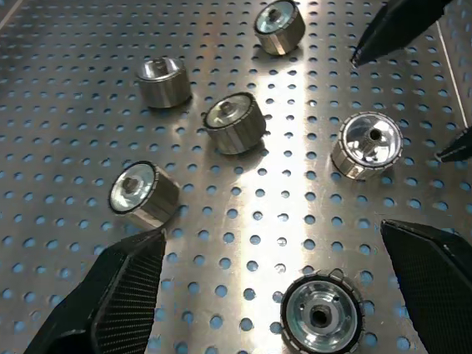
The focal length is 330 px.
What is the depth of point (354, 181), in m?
0.205
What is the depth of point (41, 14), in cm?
32.2
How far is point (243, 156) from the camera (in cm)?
22.2
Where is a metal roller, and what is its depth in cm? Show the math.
Pixel: (278, 25)
Edge pixels: (268, 5), (291, 50)
Apparent size = √((291 − 268)² + (50 − 5)²) = 51 px
True size ≈ 3.9 cm
Distance = focal length × true size / apparent size = 330 × 3.9 / 51 = 25.2 cm
